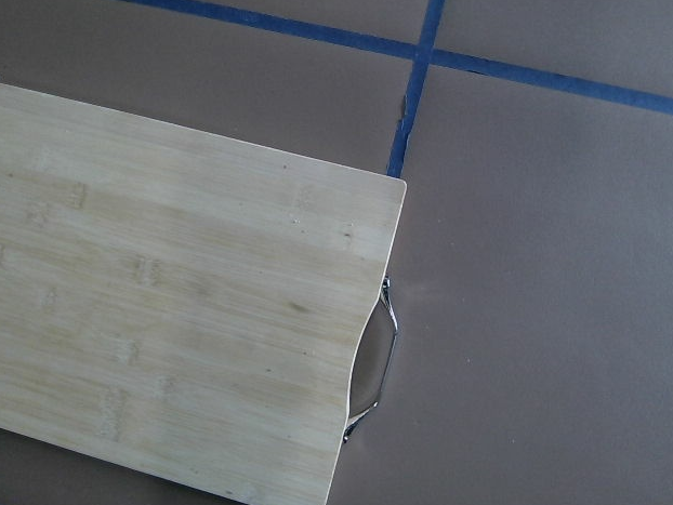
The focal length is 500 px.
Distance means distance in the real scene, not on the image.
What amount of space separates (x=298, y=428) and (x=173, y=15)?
30.6 centimetres

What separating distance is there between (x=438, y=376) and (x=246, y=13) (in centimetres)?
28.9

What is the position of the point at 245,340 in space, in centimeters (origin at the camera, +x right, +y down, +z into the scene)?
(-6.4, 6.1, 34.9)

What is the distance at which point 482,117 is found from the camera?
1.115 feet

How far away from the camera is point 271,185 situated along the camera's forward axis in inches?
13.56

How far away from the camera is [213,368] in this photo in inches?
13.84

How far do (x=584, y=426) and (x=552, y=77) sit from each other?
0.782ft

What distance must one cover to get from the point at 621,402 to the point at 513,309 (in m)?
0.096

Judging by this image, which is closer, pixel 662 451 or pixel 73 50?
pixel 662 451

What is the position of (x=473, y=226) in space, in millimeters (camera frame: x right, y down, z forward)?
(94, -18, 343)

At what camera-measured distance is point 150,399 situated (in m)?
0.356

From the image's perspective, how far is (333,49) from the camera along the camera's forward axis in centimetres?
34.7

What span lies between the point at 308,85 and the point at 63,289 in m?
0.227

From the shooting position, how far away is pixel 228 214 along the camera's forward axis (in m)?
0.347

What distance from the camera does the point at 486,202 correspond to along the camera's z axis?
34.2 cm

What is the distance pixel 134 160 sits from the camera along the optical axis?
35.2cm

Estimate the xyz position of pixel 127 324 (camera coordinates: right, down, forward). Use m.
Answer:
(-0.149, 0.052, 0.355)

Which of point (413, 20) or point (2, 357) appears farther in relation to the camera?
point (2, 357)

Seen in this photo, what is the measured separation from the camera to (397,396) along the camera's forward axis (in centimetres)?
35.1

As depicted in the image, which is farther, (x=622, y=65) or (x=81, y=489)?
(x=81, y=489)

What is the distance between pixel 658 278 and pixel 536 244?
0.083m
